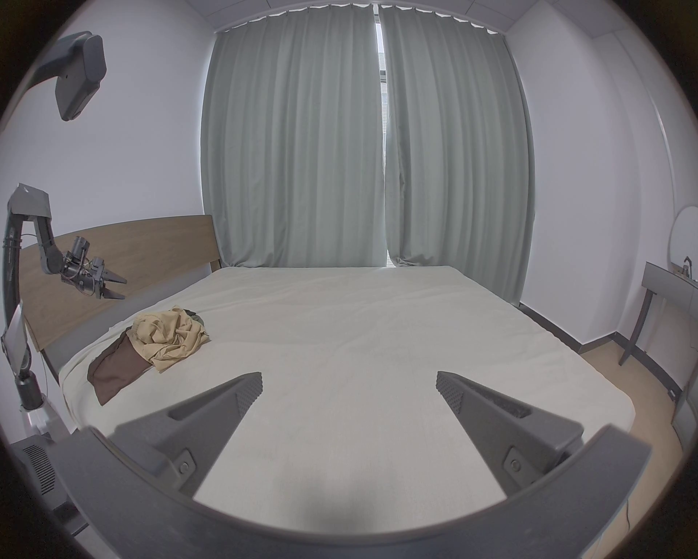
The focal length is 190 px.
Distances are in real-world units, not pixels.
The direct distance between the point at (x=189, y=180) and the point at (x=297, y=278) works out to 49.0 inches.
Relative to the camera, the point at (x=306, y=127) sits at a depth of 45.3 inches.
Going straight from the point at (x=320, y=298) to the point at (x=196, y=178) covers 59.5 inches.
Taking depth into account, the point at (x=288, y=241) and the point at (x=306, y=127) are 35.3 inches apart.
